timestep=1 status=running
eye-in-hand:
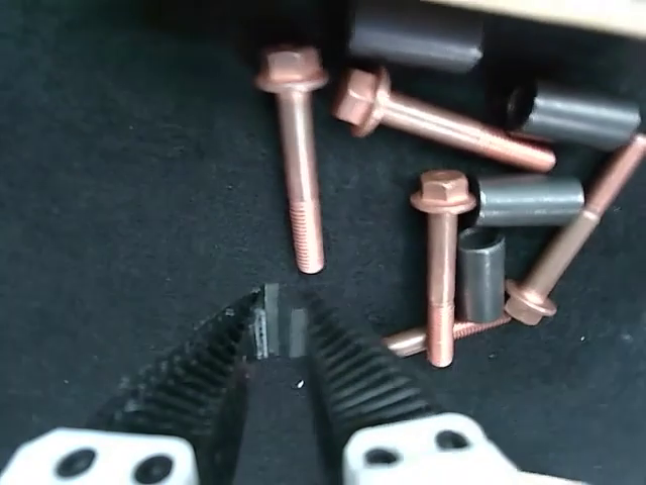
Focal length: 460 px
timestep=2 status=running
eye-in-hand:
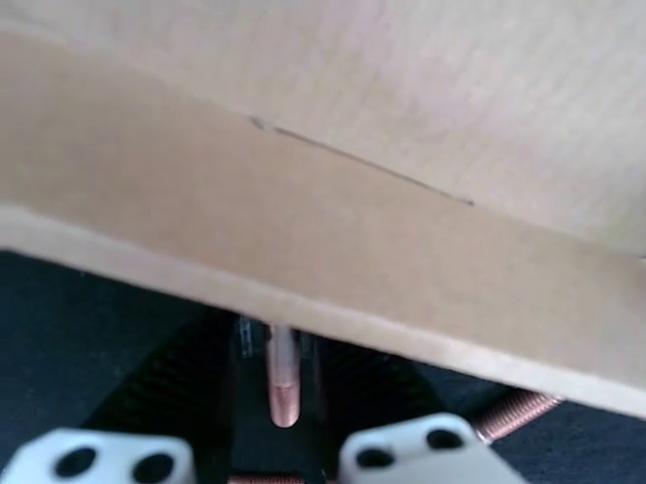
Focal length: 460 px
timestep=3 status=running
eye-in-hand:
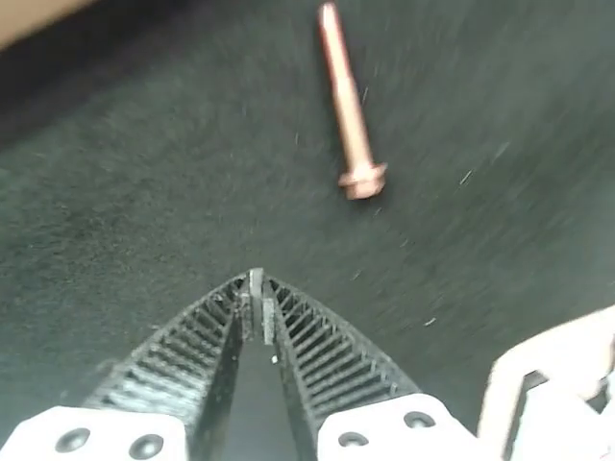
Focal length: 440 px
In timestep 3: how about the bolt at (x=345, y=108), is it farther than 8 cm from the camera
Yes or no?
yes

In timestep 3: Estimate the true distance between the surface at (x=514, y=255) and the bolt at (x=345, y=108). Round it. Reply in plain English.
~11 cm

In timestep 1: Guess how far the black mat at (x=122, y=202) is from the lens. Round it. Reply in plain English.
I'd estimate 14 cm.

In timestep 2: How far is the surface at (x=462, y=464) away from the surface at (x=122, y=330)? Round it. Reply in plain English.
About 10 cm.

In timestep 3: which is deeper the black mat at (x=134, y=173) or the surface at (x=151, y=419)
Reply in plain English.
The more distant is the black mat at (x=134, y=173).

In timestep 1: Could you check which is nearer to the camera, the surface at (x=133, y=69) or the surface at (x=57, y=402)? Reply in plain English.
It's the surface at (x=133, y=69).

